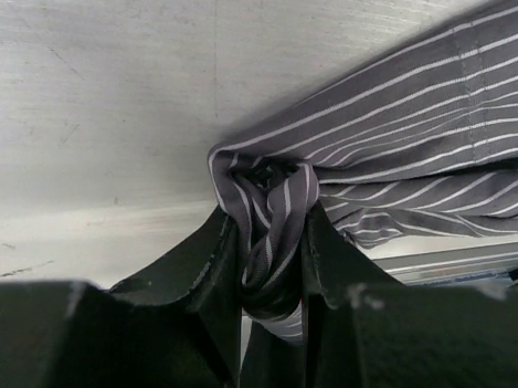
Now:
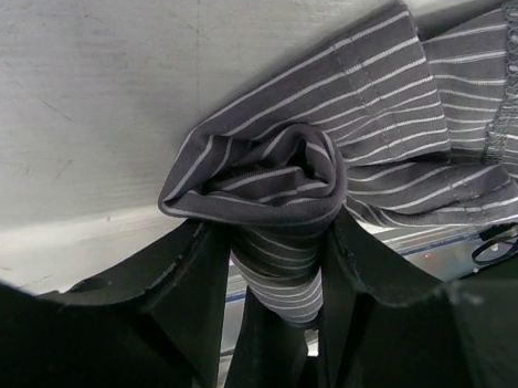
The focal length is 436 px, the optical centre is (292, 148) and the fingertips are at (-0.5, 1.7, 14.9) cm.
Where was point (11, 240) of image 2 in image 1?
[14, 212]
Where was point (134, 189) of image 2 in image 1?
[142, 171]
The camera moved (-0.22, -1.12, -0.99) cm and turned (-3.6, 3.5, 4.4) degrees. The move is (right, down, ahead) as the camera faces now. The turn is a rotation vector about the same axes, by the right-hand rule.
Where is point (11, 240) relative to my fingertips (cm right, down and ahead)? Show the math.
Same point in image 1: (14, 212)
Lens distortion: small
Corrected for the turn = (14, 212) rotated by (3.6, -3.5, -4.4) degrees = (-17, 209)
Shift in y = 209 - 240 = -31 px
Pixels from centre = 209 - 148 = 61 px
Depth = (focal length * move down - pixels from centre * move ahead) / shift = (436 * (-1.12) - 61 * (-0.99)) / (-31) = (-488.32 - (-60.39)) / (-31) = -427.93 / (-31) = 13.8 cm
Right of the camera = (x - centre x) * depth / focal length = (11 - 292) * 13.8 / 436 = -8.9 cm
Down from the camera = (y - centre y) * depth / focal length = (240 - 148) * 13.8 / 436 = 2.9 cm
From the fingertips = (right, down, depth) - fingertips = (-8.9, 2.9, 13.8) - (-0.5, 1.7, 14.9) = (-8.4, 1.2, -1.1) cm
Between the fingers? no
